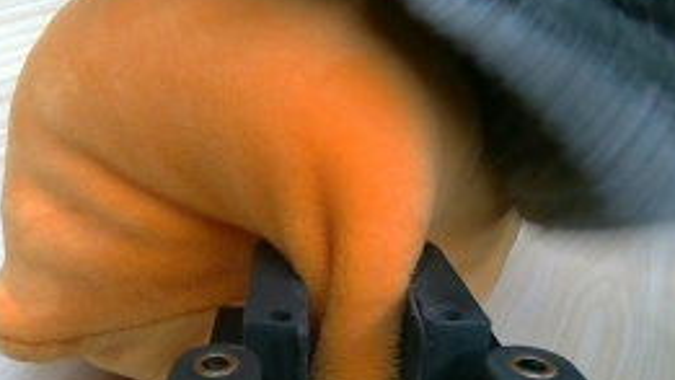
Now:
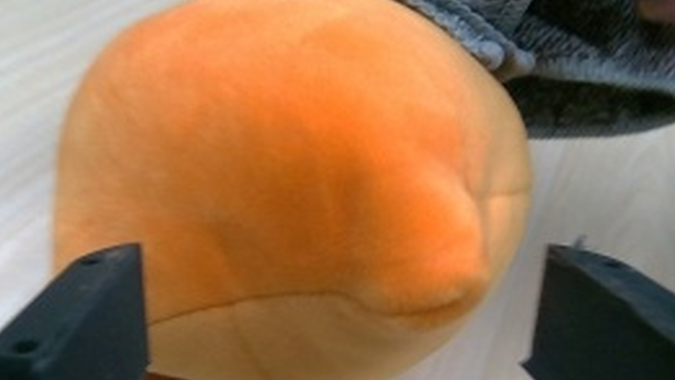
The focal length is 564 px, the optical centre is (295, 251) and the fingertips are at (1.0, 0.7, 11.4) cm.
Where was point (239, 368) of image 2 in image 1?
[159, 364]
